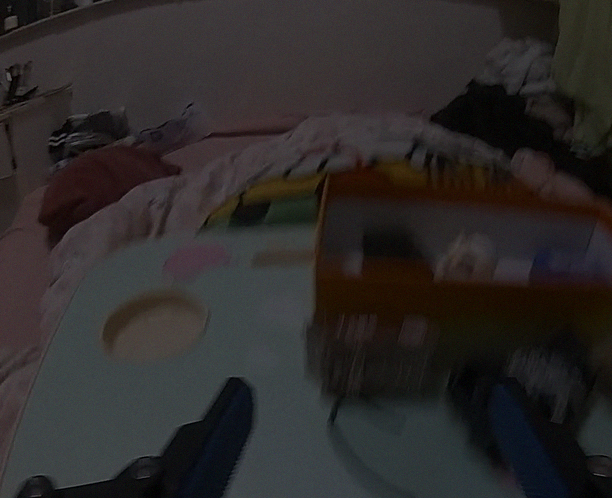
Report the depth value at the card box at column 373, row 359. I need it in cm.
19.3
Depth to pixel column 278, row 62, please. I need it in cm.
134.0
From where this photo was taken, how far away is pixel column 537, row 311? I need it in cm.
18.2
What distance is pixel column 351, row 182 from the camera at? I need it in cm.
29.8
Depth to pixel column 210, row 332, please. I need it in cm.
25.6
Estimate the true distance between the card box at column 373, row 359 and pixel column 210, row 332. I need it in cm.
11.4
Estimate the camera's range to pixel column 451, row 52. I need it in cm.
132.6
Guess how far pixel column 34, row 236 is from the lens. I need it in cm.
84.8
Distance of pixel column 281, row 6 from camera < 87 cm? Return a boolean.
false
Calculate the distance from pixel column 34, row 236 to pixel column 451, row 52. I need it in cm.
145.3
